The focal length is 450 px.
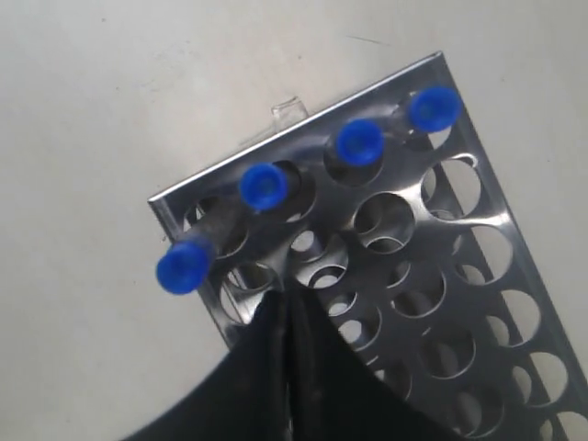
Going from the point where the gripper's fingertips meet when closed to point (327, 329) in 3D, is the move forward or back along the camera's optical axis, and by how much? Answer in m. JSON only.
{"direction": "back", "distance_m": 0.026}

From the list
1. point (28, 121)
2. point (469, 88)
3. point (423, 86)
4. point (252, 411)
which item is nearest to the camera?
point (252, 411)

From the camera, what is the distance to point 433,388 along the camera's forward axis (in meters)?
0.163

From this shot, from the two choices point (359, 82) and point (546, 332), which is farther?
point (359, 82)

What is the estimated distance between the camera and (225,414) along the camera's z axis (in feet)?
0.211

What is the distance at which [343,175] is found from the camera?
0.498ft

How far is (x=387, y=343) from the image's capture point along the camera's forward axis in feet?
0.526

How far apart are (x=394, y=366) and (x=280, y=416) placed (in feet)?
0.356

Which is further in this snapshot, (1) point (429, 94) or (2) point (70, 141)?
(2) point (70, 141)

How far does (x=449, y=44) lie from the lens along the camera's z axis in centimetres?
24.0

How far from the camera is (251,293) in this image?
15.6 cm

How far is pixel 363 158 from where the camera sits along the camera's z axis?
11.9 centimetres

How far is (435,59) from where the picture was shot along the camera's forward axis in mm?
152

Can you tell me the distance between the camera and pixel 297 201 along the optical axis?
0.152 metres

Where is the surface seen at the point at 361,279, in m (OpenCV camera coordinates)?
(0.024, 0.027, 0.157)

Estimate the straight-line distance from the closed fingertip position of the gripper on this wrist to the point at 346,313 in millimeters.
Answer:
44

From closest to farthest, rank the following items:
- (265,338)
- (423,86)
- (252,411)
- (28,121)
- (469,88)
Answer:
1. (252,411)
2. (265,338)
3. (423,86)
4. (28,121)
5. (469,88)

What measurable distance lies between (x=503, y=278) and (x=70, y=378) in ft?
0.694

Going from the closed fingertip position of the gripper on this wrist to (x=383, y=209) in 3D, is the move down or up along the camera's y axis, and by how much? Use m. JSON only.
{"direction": "up", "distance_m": 0.029}

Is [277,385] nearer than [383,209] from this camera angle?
Yes

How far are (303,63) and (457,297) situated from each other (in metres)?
0.137

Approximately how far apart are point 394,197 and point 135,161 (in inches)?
5.36

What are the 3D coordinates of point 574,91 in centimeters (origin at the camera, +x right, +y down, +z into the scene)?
(15.4, -6.0, 24.9)

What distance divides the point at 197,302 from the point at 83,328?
5.8 centimetres

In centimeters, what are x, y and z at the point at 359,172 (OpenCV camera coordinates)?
(2.2, -1.0, 15.2)

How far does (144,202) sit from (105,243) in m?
0.028

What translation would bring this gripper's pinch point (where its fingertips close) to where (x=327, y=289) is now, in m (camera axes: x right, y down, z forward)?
(0.012, -0.001, 0.036)
